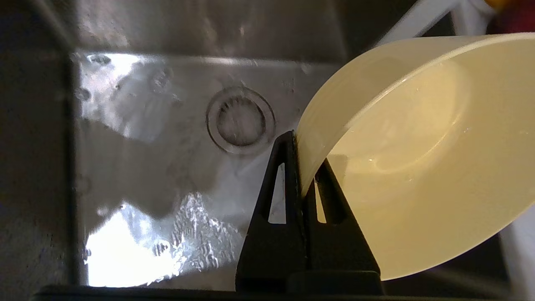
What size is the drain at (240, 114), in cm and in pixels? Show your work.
Real size ≈ 11.4 cm
Endpoints: (240, 86), (240, 154)
Size in the image = 154 − 86 = 68 px
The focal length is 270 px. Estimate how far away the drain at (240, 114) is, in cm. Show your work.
Distance = focal length × real size ÷ size in the image = 270 × 11.4 ÷ 68 = 45.3 cm
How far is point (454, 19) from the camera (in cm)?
39.0
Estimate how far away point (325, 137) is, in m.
0.094
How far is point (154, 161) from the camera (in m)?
0.395
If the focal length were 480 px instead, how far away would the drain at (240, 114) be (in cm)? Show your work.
Distance = focal length × real size ÷ size in the image = 480 × 11.4 ÷ 68 = 80.5 cm
